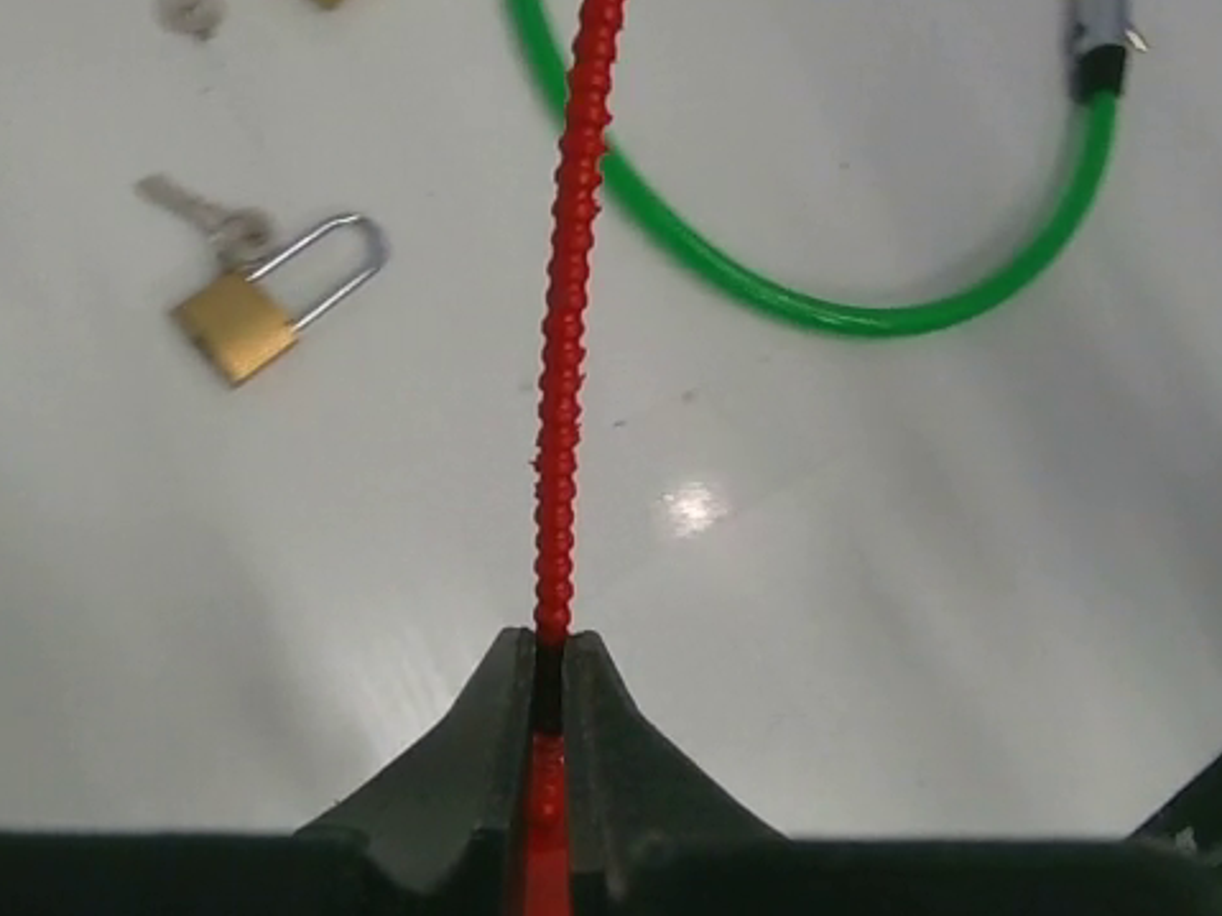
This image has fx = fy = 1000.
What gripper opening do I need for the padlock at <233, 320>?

Around 2.6 centimeters

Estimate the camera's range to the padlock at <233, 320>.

Around 30.6 centimeters

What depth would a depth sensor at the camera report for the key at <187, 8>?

Around 32.8 centimeters

